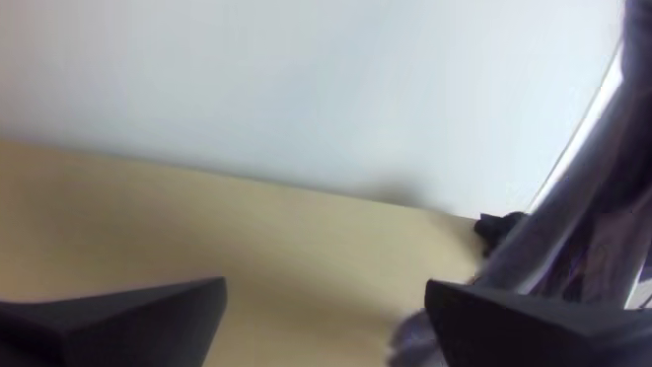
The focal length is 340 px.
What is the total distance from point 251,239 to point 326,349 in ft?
0.559

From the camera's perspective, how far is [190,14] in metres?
0.459

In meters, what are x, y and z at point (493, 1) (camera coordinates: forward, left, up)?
(0.588, -0.356, 0.394)

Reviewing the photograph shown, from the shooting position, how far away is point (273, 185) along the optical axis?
1.784 feet

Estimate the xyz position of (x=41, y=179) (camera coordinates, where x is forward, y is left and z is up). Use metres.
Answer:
(0.331, 0.372, 0.012)

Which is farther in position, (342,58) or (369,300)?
(342,58)

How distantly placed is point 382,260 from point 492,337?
43.0cm

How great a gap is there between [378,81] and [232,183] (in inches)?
13.34

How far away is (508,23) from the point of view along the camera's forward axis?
628 mm

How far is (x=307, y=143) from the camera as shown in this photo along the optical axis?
26.17 inches

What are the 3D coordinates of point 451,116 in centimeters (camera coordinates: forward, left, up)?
(73.5, -28.7, 15.5)

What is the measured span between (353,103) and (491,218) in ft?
1.299

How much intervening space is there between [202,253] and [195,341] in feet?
0.994

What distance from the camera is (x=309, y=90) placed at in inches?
23.73

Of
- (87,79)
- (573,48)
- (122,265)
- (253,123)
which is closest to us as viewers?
(122,265)

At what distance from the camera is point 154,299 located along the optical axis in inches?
2.56

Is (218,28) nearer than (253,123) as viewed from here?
Yes

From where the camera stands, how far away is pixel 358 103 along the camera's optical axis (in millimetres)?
647

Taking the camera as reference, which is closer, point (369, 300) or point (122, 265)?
point (122, 265)

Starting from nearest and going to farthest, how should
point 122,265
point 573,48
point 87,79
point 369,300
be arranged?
point 122,265, point 369,300, point 87,79, point 573,48

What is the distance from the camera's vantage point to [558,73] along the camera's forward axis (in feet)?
2.470

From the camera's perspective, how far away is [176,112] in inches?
21.38

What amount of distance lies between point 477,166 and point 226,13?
28.27 inches
